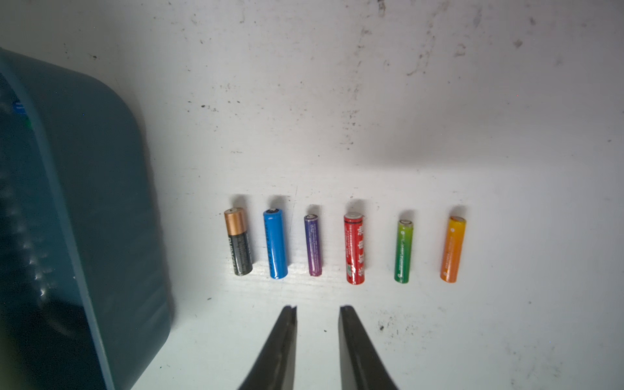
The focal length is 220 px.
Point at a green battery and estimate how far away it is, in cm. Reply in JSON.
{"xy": [406, 226], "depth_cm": 14.8}
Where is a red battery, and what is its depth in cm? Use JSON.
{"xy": [354, 228], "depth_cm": 14.8}
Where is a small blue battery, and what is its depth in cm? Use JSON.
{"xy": [274, 225], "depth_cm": 15.5}
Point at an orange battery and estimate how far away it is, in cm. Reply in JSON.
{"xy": [456, 229], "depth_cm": 14.5}
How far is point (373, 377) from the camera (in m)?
0.060
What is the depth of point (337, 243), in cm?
16.5
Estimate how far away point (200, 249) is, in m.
0.182
